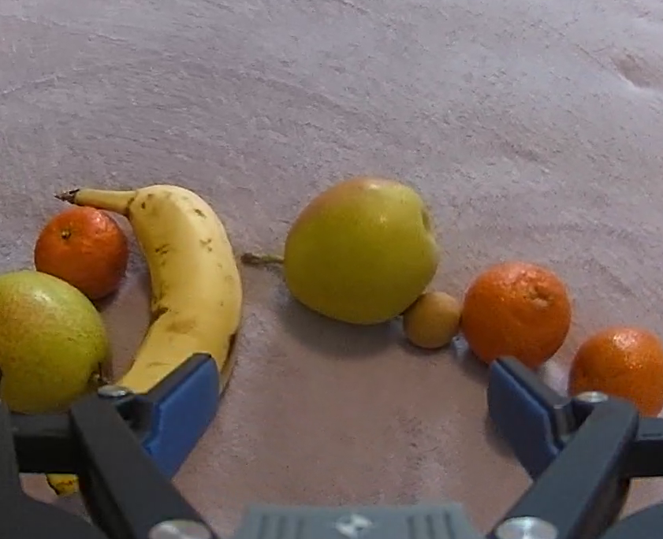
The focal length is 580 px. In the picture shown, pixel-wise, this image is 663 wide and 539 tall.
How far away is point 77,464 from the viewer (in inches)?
3.43

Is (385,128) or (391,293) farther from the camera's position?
(385,128)

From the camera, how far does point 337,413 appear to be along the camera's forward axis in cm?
23.9

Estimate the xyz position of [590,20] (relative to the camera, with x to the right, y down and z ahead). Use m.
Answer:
(0.213, -0.202, 0.420)

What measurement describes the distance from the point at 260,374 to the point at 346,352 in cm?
3.8

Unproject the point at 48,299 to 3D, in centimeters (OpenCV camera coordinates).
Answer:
(-11.3, 1.3, 21.7)

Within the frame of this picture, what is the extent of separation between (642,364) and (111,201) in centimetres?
24.8

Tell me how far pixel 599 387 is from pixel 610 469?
159 mm

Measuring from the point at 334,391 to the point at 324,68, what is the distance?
21.7cm

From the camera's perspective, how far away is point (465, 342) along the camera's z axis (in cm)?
25.7

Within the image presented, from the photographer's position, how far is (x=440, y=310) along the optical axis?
0.25 metres

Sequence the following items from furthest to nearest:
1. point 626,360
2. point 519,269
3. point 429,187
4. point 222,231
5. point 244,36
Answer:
1. point 244,36
2. point 429,187
3. point 222,231
4. point 519,269
5. point 626,360

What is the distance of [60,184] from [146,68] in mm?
110

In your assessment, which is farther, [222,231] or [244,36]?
[244,36]

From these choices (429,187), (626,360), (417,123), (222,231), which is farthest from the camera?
(417,123)

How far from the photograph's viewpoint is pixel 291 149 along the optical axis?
0.32m

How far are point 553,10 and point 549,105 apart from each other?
0.439ft

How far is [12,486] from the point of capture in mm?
64

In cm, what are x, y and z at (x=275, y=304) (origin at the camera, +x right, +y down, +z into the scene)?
(-2.5, 1.6, 26.9)

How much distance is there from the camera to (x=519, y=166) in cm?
31.9

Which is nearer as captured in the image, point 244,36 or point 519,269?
point 519,269

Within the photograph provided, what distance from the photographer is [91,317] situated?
0.749ft

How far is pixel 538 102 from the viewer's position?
13.88 inches
